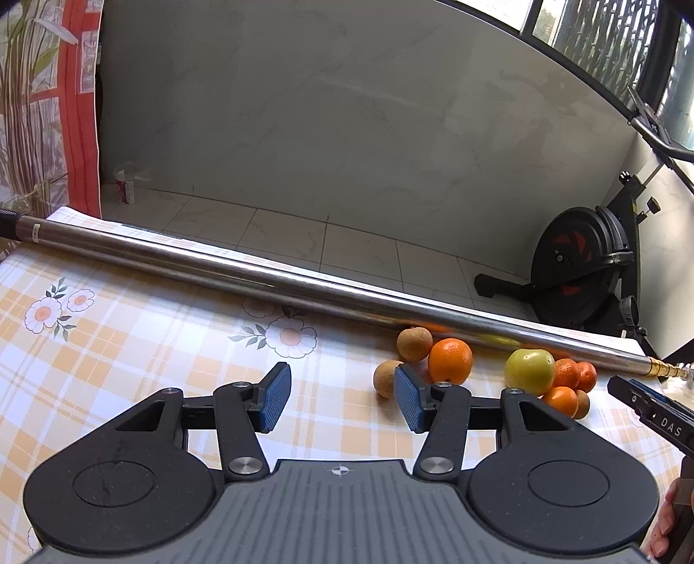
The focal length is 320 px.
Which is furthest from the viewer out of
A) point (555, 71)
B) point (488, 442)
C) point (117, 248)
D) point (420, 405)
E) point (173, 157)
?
point (173, 157)

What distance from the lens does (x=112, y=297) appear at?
0.216m

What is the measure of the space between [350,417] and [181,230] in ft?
3.598

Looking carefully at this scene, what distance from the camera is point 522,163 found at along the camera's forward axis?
106.7cm

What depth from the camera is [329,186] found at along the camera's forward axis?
47.53 inches

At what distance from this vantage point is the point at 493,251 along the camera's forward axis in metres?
1.352

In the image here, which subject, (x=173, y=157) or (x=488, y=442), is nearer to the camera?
(x=488, y=442)

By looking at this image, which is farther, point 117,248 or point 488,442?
point 117,248

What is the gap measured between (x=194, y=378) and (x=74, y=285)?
0.148m

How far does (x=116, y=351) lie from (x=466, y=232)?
134.9 centimetres

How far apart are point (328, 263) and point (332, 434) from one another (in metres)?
0.968

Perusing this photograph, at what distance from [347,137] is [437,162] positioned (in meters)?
0.347

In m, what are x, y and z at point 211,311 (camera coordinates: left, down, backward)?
(0.101, 0.014, -0.237)

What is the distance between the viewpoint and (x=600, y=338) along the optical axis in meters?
0.367

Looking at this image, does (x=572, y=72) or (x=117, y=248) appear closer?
(x=117, y=248)

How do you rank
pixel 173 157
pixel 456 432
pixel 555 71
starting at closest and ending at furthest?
pixel 456 432 → pixel 555 71 → pixel 173 157

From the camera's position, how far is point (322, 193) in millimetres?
1230

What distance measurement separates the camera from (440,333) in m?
0.267

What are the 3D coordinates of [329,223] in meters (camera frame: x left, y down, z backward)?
(0.050, -0.288, -1.319)

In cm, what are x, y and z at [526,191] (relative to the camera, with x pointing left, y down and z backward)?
(-76.6, -42.3, -114.2)

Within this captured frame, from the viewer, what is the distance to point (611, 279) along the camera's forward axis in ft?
2.552

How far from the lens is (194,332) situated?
0.218 meters

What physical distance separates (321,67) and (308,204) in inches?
21.72
